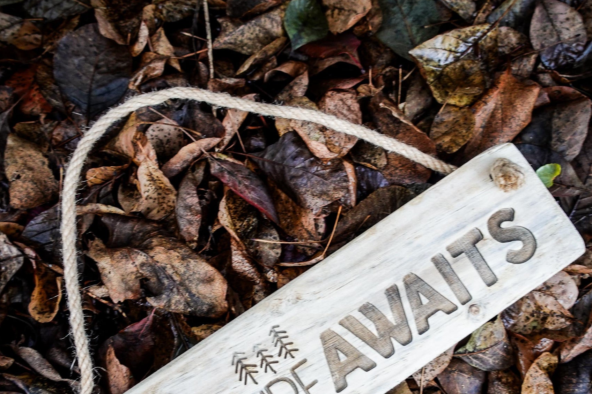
[request] How long would the fallen leaf at (162, 277) be if I held it up to a ruler?
[reply] 9.6 cm
[request] The fallen leaf at (162, 277) — how wide is it in reality?
[reply] 4.3 cm
